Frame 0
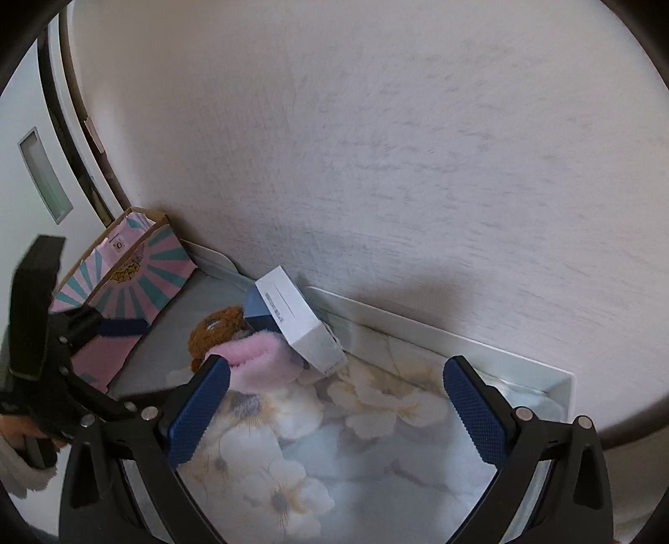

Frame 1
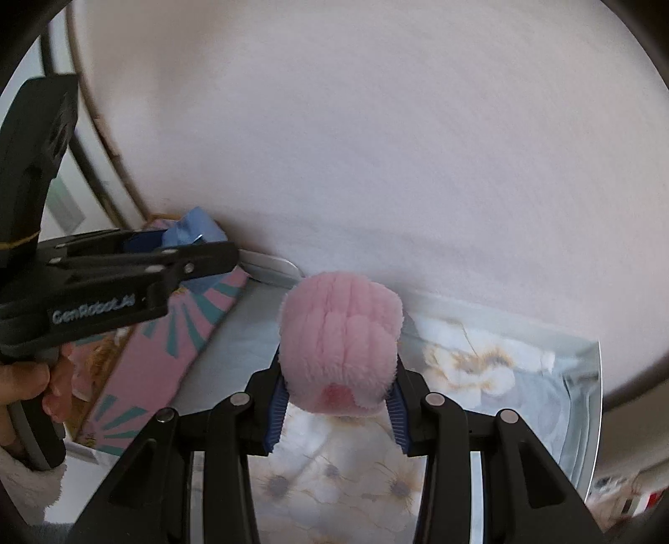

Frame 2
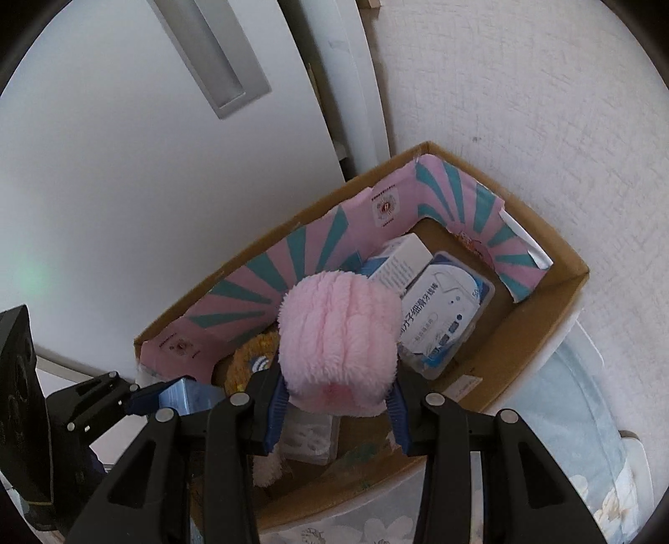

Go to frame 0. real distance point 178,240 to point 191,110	188 mm
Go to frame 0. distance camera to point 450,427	179 mm
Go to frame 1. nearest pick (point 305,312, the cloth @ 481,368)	point 305,312
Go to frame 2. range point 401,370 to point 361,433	132 mm
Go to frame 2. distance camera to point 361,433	187 mm
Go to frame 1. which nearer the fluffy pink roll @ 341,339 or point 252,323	the fluffy pink roll @ 341,339
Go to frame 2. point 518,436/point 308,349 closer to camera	point 518,436
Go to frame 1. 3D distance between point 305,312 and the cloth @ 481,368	228 mm
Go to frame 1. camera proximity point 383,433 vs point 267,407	point 267,407
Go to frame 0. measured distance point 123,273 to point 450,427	391 mm
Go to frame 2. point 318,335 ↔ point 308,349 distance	6 mm
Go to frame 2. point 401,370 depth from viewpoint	94 mm
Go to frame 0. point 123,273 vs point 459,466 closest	point 459,466
